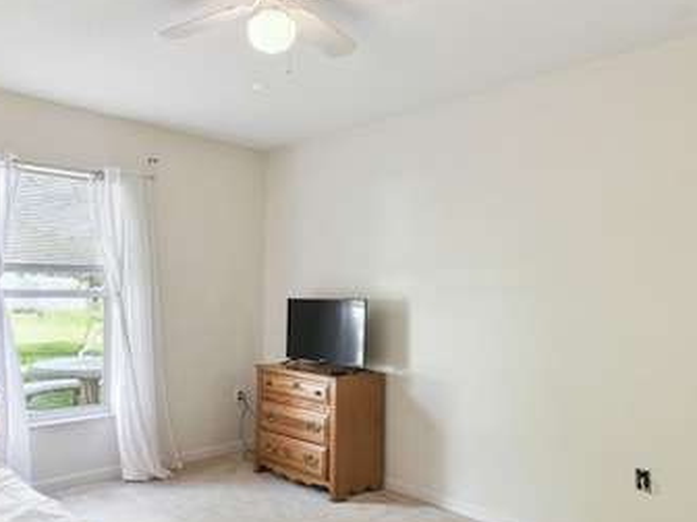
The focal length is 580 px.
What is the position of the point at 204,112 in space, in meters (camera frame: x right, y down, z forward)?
(-0.99, -0.99, 3.88)

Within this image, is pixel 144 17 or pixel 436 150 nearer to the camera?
pixel 144 17

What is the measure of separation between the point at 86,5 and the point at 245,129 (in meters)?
1.94

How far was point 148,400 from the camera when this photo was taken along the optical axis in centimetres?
392

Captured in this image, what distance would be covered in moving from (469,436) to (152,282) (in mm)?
2353

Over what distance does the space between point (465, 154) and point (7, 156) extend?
9.10 feet

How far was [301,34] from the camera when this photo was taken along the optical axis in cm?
252

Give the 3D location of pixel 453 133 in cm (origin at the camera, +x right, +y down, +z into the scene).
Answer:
(61, -77, 375)

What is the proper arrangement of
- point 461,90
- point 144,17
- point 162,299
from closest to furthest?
point 144,17 < point 461,90 < point 162,299

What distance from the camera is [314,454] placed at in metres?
3.75

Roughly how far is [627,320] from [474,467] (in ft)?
3.95

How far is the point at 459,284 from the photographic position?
366 centimetres

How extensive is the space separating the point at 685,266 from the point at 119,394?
3395 millimetres

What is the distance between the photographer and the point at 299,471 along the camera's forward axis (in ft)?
12.6

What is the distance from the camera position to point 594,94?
10.6ft

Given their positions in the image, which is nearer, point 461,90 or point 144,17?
point 144,17

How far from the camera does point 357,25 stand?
268 centimetres

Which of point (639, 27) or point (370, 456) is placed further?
point (370, 456)

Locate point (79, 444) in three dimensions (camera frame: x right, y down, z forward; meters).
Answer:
(-1.83, 1.25, 3.67)

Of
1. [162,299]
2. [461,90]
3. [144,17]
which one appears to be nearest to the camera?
[144,17]

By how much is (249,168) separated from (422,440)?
256 cm

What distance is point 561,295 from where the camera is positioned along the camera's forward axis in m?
3.26

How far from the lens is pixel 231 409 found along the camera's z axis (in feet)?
15.1
